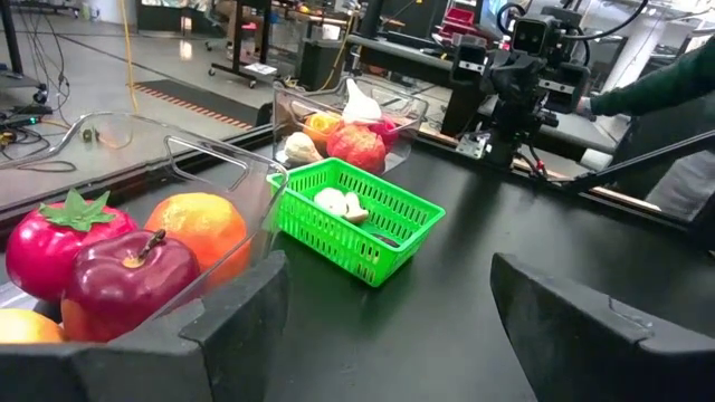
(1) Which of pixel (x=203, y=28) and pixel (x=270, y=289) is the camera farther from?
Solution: pixel (x=203, y=28)
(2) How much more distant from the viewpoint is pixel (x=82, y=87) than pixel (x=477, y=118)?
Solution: ~76.3 inches
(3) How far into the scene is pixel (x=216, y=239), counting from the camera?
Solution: ~9.6 inches
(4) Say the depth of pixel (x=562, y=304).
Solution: ~2.9 inches
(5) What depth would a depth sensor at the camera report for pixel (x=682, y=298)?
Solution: ~17.1 inches
